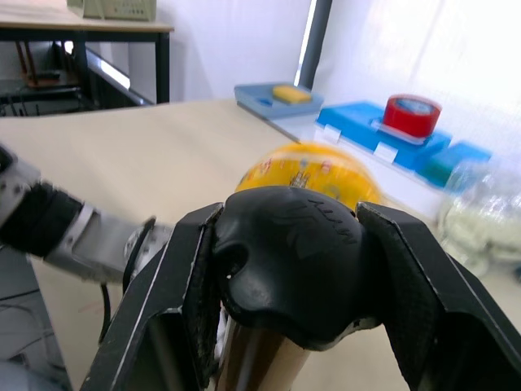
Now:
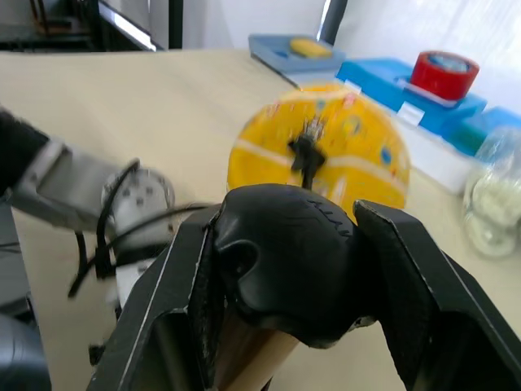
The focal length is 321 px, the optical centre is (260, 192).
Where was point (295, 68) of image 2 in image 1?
[279, 114]
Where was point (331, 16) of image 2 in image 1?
[308, 63]
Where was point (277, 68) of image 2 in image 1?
[262, 114]
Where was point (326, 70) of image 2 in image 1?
[307, 113]
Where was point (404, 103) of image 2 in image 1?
[380, 143]
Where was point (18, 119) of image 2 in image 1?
[55, 187]
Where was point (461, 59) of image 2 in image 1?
[425, 102]
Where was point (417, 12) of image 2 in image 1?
[383, 59]
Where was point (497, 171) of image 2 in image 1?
[465, 200]
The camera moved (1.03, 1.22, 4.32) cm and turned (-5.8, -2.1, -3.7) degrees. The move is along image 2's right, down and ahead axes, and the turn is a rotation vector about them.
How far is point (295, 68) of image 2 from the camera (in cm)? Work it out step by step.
Match in image 1: (279, 114)
Lens distortion: small
Corrected for the turn = (279, 114) rotated by (5.8, 2.1, 3.7) degrees = (298, 80)
Shift in y = 80 - 68 = 12 px
Pixels from centre = 80 - 192 = -112 px
Depth = (focal length * move down - pixels from centre * move ahead) / shift = (321 * 1.22 - (-112) * 4.32) / 12 = (391.62 - (-483.84)) / 12 = 875.46 / 12 = 73.0 cm
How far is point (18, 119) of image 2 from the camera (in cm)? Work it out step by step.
Match in image 1: (55, 187)
Lens distortion: small
Corrected for the turn = (55, 187) rotated by (5.8, 2.1, 3.7) degrees = (71, 142)
Shift in x = 71 - 18 = 53 px
Pixels from centre = 71 - 260 = -189 px
Depth = (focal length * move right - pixels from centre * move ahead) / shift = (321 * 1.03 - (-189) * 4.32) / 53 = (330.63 - (-816.48)) / 53 = 1147.11 / 53 = 21.6 cm
